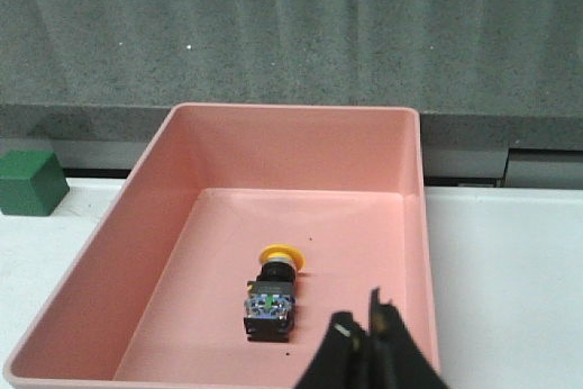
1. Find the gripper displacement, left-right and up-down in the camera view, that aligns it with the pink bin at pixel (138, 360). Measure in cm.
17.2 cm to the left; 19.4 cm down
